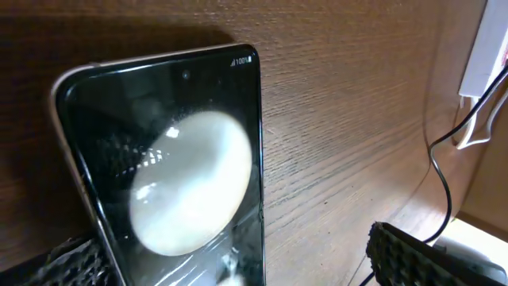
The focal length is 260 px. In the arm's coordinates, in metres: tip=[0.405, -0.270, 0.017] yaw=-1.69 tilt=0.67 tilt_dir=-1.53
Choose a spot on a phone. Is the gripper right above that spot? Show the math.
Phone: pixel (155, 114)
Going straight down, the gripper lands at: (229, 214)
Offset right in the picture ~ -0.025 m
Offset up in the picture ~ 0.046 m
Picture right, in the arm's axes = (cos(yaw), sin(yaw)) = (cos(-1.69), sin(-1.69)) = (-0.119, -0.993)
Picture up, in the arm's axes = (-sin(yaw), cos(yaw)) = (0.993, -0.119)
Move = offset right * picture right + offset up * picture up = -0.025 * (-0.119, -0.993) + 0.046 * (0.993, -0.119) = (0.049, 0.019) m
Target = tip + move = (0.405, -0.270) + (0.049, 0.019) = (0.454, -0.251) m
Length of the move = sqrt(0.049**2 + 0.019**2) = 0.053 m
Lined up (within 0.02 m)? 0.053 >= 0.02, so no
